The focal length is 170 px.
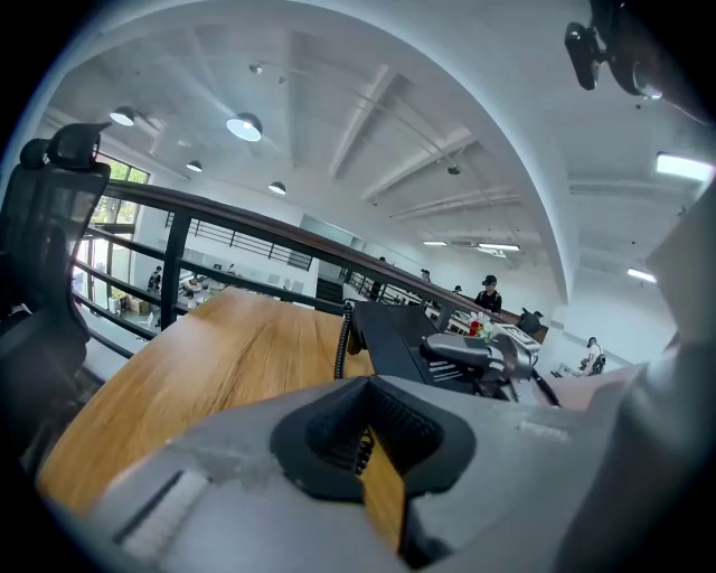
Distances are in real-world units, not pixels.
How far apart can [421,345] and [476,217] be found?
17.110ft

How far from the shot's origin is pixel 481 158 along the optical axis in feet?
7.063

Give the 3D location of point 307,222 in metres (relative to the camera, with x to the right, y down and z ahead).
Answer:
(-2.023, -2.610, 5.939)

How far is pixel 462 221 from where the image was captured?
4389 mm

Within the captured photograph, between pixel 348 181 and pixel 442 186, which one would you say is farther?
pixel 348 181

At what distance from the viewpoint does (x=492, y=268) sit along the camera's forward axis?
15.248ft

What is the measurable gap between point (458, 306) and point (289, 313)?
876 millimetres

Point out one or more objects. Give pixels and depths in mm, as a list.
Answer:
- phone (392, 330): 221 mm

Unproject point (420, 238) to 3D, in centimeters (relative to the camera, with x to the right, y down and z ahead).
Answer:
(239.0, -211.1, 642.8)

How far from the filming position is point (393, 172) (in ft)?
12.961

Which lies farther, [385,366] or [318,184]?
[318,184]

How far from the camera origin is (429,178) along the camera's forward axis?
3.473m

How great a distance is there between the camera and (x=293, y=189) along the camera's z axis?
4912 mm

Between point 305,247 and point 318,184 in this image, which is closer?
point 305,247

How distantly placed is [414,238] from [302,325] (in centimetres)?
676.9

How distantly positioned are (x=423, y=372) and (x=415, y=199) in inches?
219.76

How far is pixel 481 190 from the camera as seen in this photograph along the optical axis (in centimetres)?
240.9

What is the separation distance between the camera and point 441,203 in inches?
159.94
